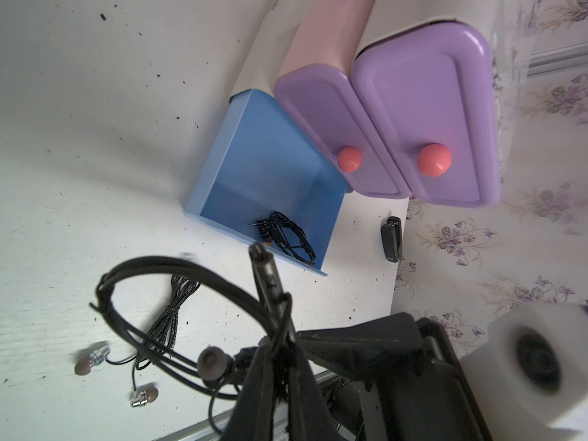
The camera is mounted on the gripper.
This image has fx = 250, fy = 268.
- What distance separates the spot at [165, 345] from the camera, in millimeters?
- 238 millimeters.
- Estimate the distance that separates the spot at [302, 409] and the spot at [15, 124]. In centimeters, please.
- 23.6 centimeters.
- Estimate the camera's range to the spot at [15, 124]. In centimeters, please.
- 15.6 centimeters.
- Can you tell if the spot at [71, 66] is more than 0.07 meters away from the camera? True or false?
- True.
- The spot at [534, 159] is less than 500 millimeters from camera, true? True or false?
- False.
